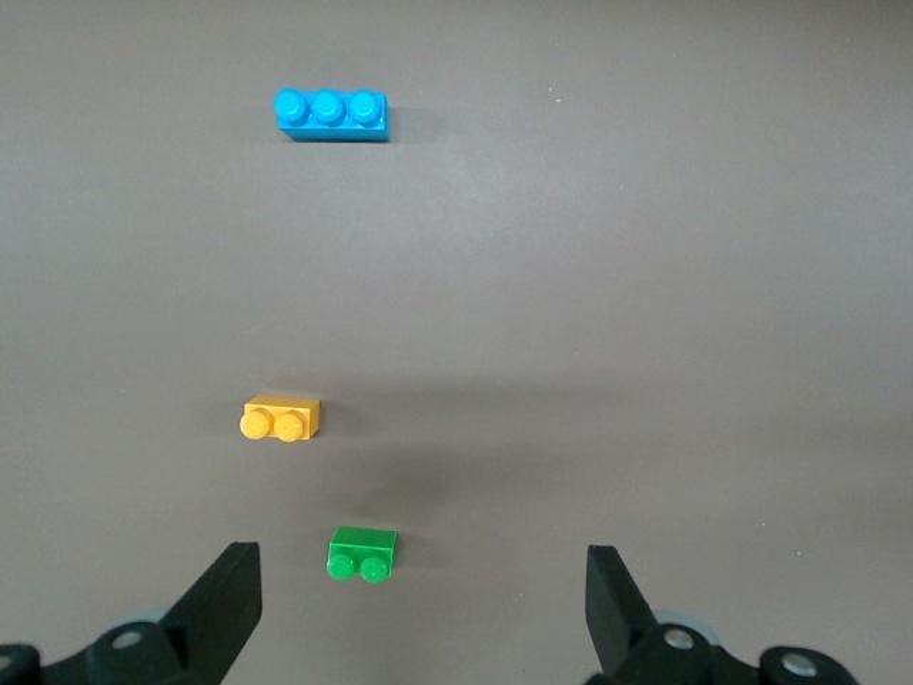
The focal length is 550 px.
If the block near (308, 114) gets towed away from the middle of the image, which side goes last, right or left?
A. left B. right
Answer:
B
Is the block near (308, 114)'s pixel x-coordinate greater than half the image width?
A. yes B. no
Answer:
B
